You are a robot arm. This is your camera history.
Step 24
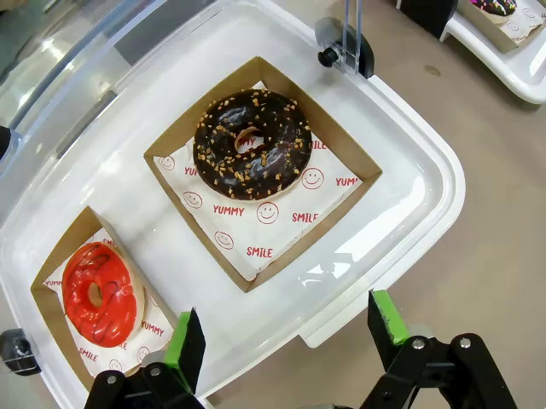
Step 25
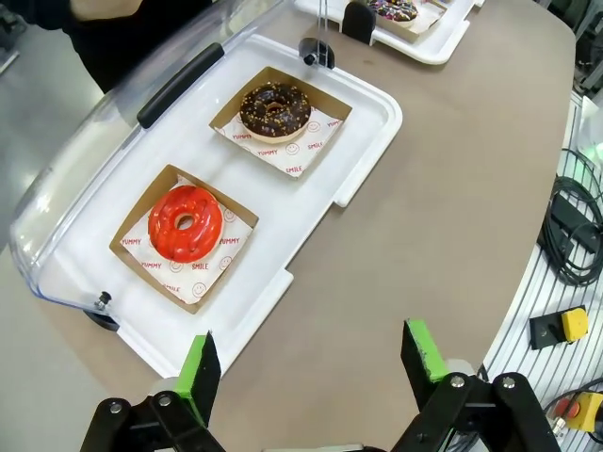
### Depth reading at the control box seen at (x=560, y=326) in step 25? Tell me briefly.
The depth is 482 millimetres.

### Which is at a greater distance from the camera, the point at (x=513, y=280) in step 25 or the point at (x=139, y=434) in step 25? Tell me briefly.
The point at (x=513, y=280) in step 25 is further away.

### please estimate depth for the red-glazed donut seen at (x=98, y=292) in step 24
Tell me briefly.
233 millimetres, roughly.

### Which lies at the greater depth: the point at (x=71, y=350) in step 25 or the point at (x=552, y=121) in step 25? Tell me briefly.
The point at (x=552, y=121) in step 25 is further.

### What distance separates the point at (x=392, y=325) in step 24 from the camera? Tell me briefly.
Maybe 105 millimetres.

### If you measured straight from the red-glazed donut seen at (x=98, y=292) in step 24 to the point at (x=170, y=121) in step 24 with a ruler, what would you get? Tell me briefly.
169 millimetres or so.

